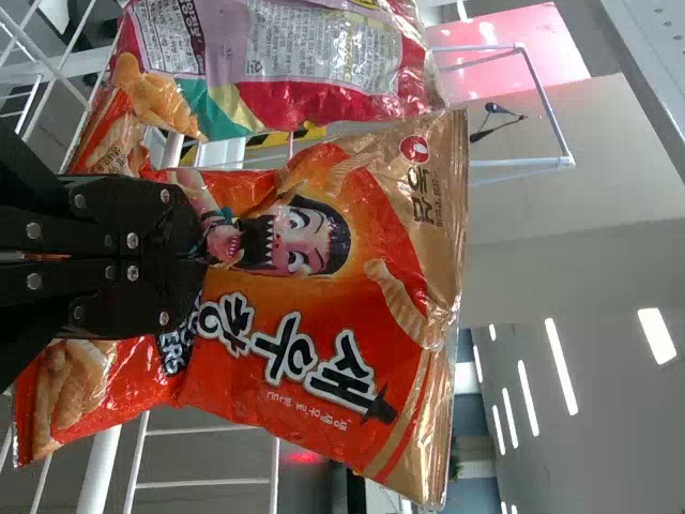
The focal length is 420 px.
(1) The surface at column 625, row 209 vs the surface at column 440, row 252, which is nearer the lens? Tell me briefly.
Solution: Looks like the surface at column 440, row 252.
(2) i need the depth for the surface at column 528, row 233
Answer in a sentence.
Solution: The surface at column 528, row 233 sits about 131 cm away.
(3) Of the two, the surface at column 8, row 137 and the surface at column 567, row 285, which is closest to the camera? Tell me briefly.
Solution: Going with the surface at column 8, row 137.
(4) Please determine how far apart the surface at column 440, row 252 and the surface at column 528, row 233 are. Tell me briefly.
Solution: About 127 cm.
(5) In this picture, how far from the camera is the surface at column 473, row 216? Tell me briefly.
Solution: 138 cm.
